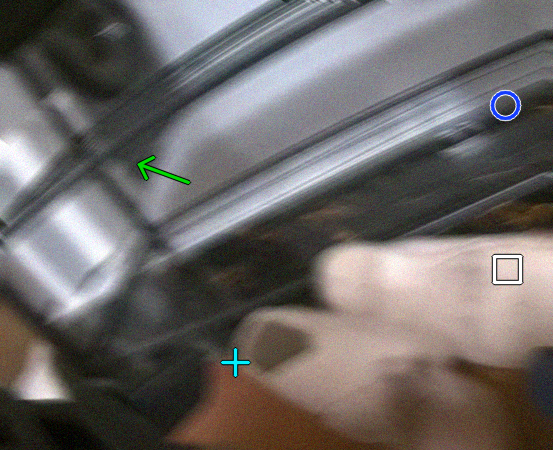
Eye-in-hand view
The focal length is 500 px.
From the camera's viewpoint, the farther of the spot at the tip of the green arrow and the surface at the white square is the spot at the tip of the green arrow.
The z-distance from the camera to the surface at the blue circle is 58.6 centimeters.
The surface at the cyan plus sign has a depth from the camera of 52.2 centimeters.
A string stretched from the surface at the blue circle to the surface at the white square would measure 36.3 centimeters.
